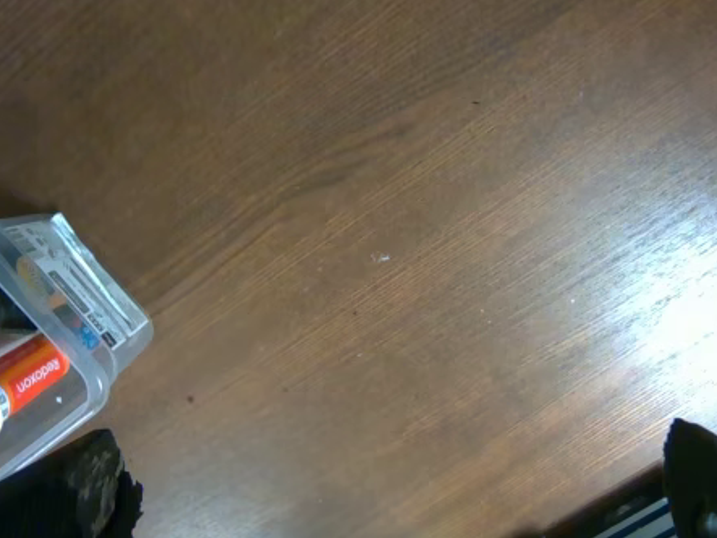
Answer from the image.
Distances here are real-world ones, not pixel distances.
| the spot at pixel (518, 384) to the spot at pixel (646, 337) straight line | 96 millimeters |
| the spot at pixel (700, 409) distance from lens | 377 millimeters |
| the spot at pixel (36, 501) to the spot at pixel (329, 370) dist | 314 millimeters |
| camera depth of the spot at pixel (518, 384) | 378 millimeters |
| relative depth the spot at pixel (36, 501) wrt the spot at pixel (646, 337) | -294 millimeters |
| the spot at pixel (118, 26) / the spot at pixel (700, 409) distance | 478 millimeters |
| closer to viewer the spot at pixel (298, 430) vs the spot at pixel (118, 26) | the spot at pixel (118, 26) |
